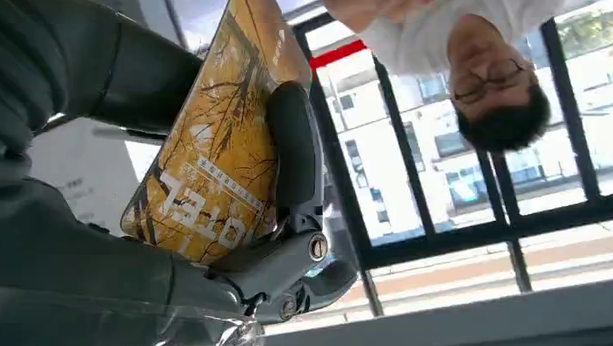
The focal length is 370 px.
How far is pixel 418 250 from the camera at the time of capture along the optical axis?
3395 mm

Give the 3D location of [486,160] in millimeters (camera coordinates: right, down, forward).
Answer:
(1506, -103, 3168)

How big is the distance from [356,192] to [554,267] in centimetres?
176.7

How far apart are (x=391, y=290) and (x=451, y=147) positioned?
1.49 meters

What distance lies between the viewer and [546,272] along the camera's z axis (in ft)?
10.46

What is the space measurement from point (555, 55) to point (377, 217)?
192.9 centimetres

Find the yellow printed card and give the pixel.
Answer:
(220, 157)

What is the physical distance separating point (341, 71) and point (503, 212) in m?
1.90

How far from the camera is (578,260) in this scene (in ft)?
10.25

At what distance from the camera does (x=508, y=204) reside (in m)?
3.13

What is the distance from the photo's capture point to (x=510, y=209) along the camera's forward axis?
3.13 m

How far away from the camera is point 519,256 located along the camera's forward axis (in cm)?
320.7

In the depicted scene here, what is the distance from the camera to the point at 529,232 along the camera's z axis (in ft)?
10.09

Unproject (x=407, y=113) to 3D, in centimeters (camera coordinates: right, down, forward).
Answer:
(91.6, -54.0, 341.3)

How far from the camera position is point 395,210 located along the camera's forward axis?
3513 mm
